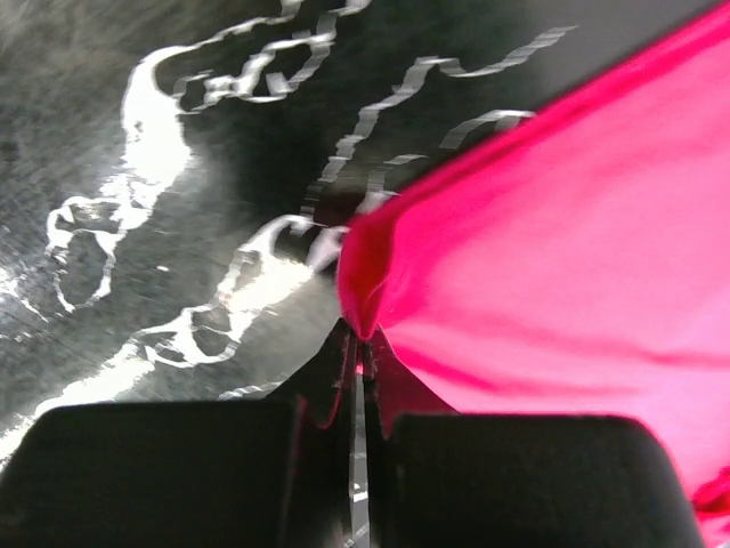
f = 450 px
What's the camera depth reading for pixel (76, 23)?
Its depth is about 10.1 cm.
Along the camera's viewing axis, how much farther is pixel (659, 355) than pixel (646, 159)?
By about 7.5 cm.
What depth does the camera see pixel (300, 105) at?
Depth: 12.3 cm.
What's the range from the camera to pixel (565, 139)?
Its depth is about 14.6 cm.
